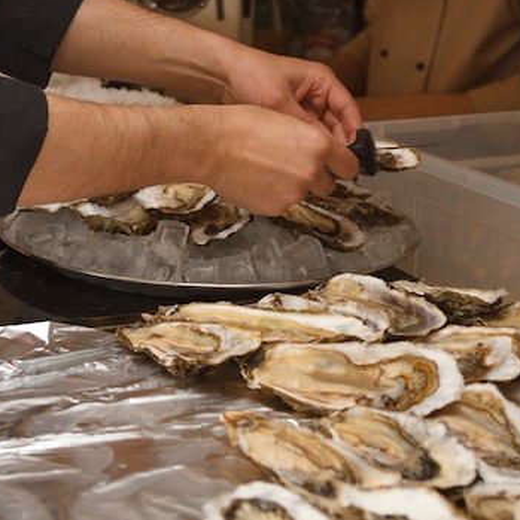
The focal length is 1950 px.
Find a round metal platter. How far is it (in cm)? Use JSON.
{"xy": [185, 286], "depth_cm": 168.7}
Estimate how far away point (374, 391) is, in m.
1.42
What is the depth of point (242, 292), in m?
1.71
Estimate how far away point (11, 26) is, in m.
1.88
